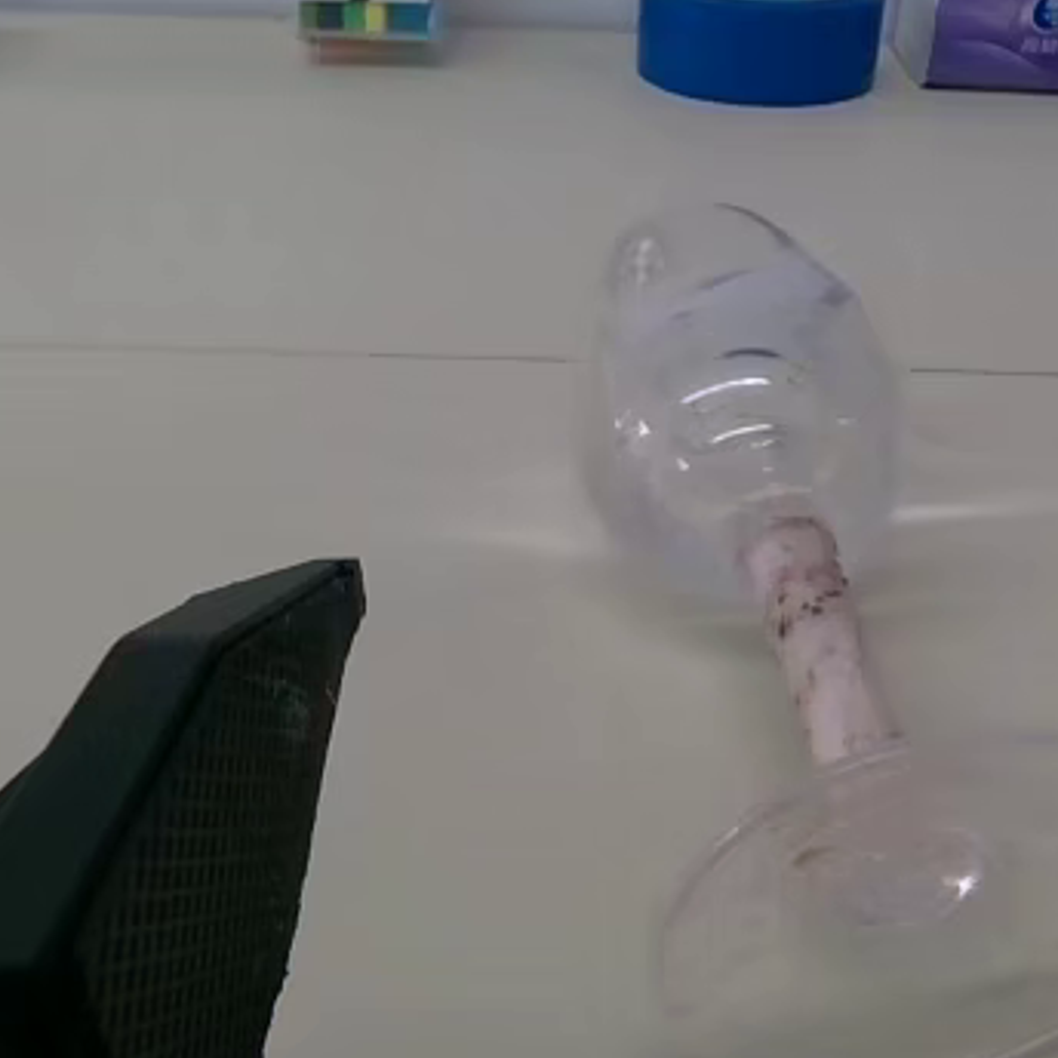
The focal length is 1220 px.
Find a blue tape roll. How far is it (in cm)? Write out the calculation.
Location: (702, 35)
Endpoints: (641, 33), (881, 33)
Apparent size = 881 - 641 = 240 px
Real size ≈ 11.5 cm
Distance from the camera = focal length × real size / apparent size = 1220 × 11.5 / 240 = 58.5 cm
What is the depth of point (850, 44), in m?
0.574
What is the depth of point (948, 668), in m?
0.234
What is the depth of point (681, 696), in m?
0.226
